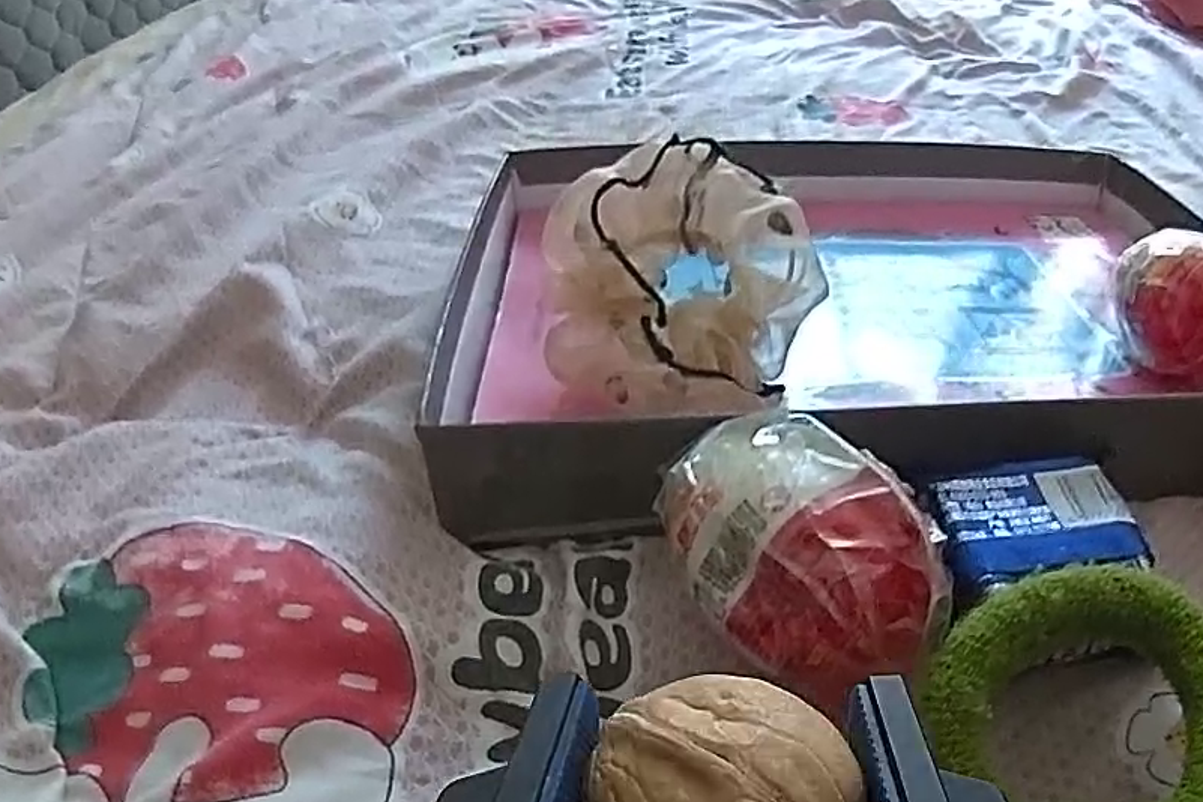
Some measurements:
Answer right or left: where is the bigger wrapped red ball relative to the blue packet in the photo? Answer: Left.
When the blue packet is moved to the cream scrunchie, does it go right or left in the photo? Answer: Left.
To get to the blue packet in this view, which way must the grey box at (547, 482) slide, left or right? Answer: Right.
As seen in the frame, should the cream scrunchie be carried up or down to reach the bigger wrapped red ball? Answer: Down.
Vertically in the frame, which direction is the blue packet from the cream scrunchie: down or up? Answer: Down.
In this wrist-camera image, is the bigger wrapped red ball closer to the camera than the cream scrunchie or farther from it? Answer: Closer.
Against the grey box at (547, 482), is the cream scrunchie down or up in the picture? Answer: Up.
